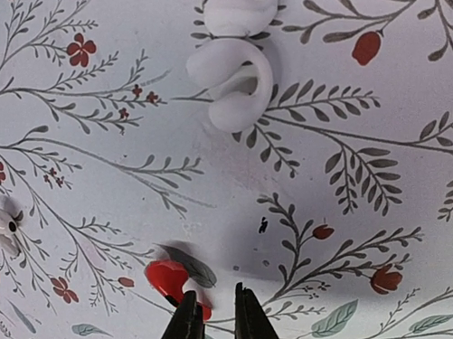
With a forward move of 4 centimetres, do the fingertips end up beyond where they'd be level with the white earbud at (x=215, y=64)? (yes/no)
yes

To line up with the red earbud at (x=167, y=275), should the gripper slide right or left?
left

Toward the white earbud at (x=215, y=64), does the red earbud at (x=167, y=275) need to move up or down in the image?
up

